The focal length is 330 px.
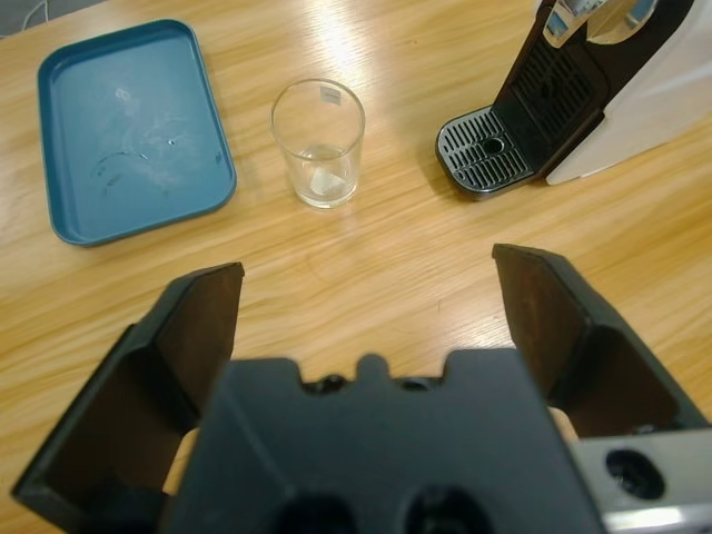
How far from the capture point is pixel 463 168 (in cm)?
31.4

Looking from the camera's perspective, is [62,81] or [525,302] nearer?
[525,302]

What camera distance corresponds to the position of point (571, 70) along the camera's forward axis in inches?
9.31

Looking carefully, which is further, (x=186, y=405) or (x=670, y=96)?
(x=670, y=96)

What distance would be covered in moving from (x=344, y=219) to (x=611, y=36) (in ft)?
0.75

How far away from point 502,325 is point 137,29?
488 millimetres

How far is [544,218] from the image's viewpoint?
332mm

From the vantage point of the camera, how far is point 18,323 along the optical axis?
11.20 inches

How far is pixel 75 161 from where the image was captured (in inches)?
12.59

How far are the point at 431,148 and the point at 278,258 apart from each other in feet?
0.64

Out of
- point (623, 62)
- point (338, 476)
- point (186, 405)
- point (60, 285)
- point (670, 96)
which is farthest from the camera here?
point (60, 285)

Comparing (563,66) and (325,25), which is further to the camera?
(325,25)

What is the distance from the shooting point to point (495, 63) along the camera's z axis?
37.4cm

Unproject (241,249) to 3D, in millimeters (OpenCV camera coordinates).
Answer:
(-114, -36, 309)

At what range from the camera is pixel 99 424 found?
0.06m

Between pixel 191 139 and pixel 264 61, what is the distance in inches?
4.74

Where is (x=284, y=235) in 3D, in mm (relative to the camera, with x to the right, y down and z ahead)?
(-76, -51, 315)

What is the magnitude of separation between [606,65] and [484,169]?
0.12 meters

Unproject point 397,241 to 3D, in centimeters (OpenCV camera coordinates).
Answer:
(3.3, -4.5, 31.9)

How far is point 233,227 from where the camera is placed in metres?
0.31

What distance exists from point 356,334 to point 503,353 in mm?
244

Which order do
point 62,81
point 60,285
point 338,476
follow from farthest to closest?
1. point 62,81
2. point 60,285
3. point 338,476

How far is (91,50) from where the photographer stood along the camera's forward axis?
0.35 metres
